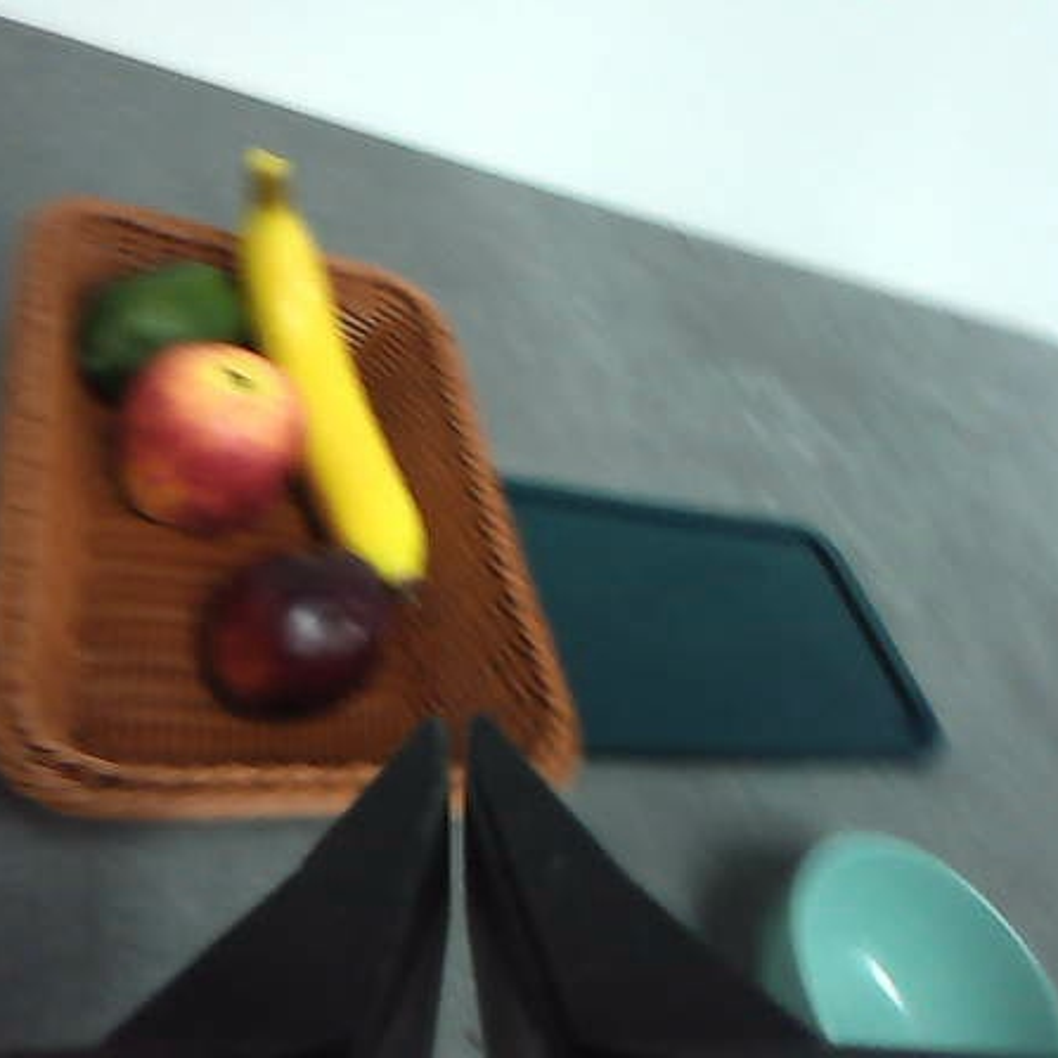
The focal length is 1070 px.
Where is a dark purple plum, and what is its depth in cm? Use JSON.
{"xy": [292, 635], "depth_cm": 35.2}
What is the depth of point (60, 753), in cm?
29.2
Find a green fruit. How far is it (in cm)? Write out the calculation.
Position in the image: (159, 313)
Opposite edges: (78, 357), (240, 284)
Size in pixels = √((240 - 78)² + (357 - 284)²) = 178 px
True size ≈ 7.5 cm
Distance from the camera = focal length · true size / size in pixels = 1070 · 7.5 / 178 = 45.1 cm
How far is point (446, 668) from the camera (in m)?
0.42
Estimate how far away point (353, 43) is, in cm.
73.4
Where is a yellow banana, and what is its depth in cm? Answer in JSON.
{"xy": [327, 408], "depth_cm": 45.3}
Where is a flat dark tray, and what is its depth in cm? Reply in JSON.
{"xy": [713, 618], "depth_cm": 56.1}
